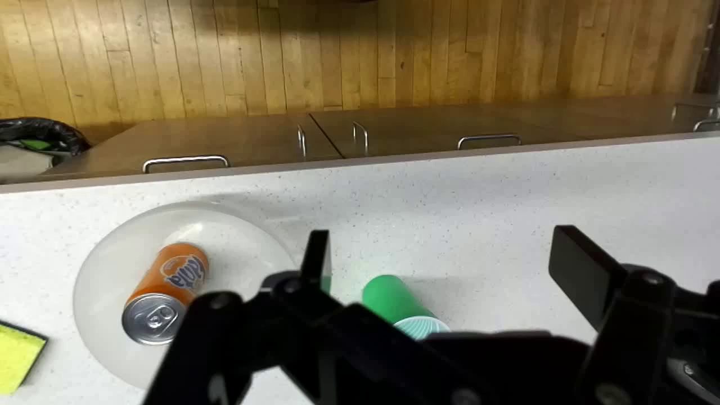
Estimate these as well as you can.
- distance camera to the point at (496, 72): 138 cm
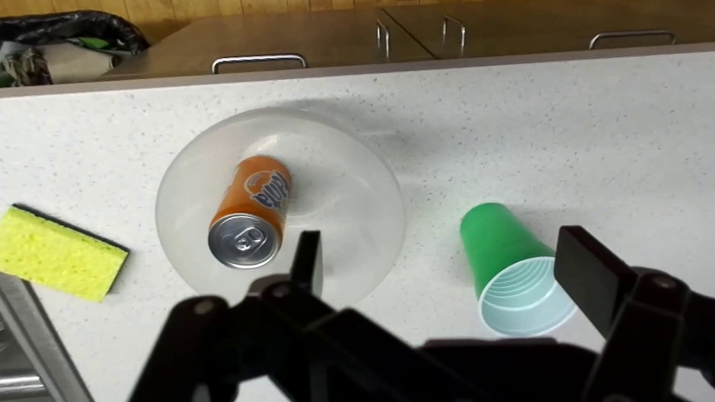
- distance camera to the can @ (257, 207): 33 cm
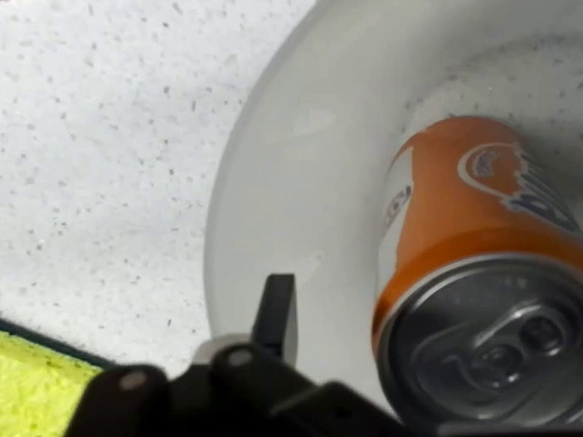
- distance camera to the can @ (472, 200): 14 cm
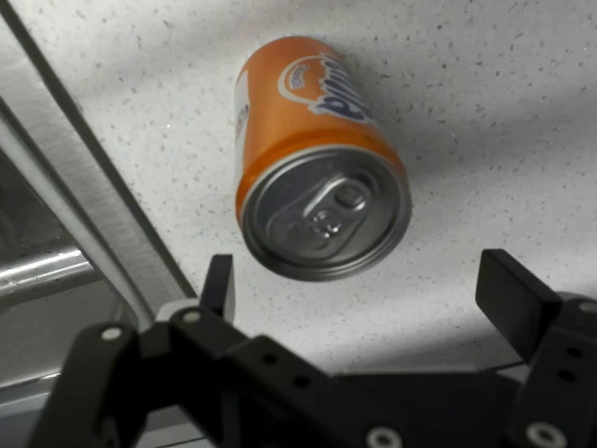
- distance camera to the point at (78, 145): 22 cm
